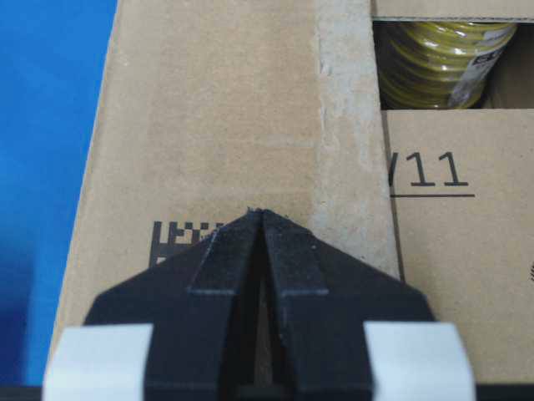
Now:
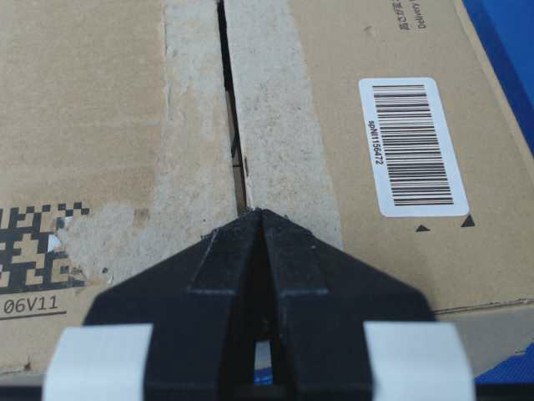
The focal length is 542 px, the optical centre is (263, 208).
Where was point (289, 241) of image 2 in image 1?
on the gripper
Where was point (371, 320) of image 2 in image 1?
on the gripper
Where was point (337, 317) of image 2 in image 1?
on the gripper
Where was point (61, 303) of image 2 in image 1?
hidden
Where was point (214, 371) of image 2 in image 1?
on the gripper
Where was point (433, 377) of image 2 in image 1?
on the gripper
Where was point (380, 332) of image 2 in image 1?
on the gripper
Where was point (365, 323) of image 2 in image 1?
on the gripper
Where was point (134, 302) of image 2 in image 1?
on the gripper
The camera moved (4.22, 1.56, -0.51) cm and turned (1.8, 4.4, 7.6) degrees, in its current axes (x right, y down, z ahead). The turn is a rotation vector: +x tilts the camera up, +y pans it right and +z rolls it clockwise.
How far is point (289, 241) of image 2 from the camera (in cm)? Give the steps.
In image 1: it moves with the camera, so can't triangulate
Estimated depth: about 12.5 cm
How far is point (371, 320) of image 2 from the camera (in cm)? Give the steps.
In image 1: it moves with the camera, so can't triangulate
Estimated depth: about 8.5 cm
